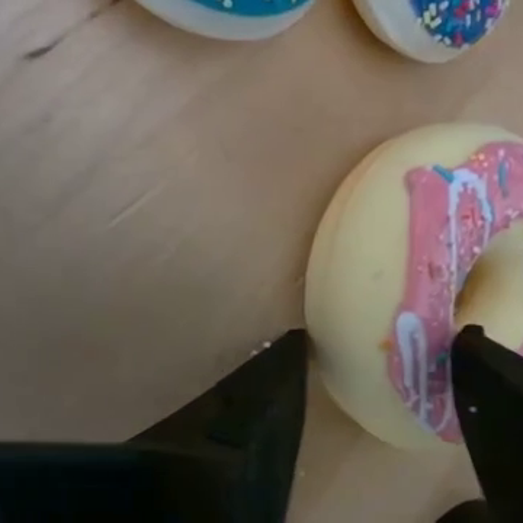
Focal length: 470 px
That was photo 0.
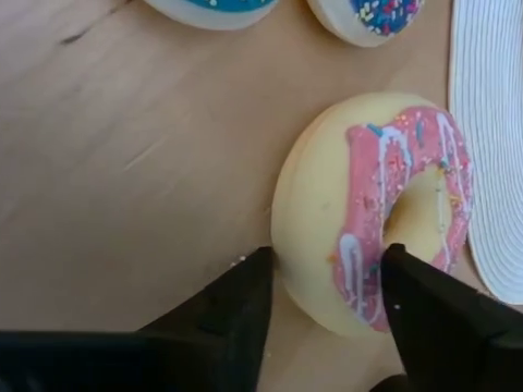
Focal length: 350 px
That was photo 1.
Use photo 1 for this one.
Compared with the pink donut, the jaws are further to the left in the image.
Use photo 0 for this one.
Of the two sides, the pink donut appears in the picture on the right.
